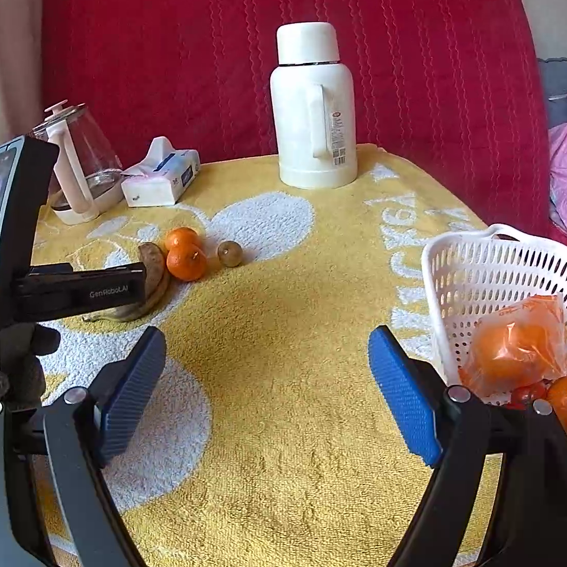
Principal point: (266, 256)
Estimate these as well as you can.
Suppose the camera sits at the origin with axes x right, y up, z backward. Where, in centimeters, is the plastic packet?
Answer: (14.7, -5.5, -13.3)
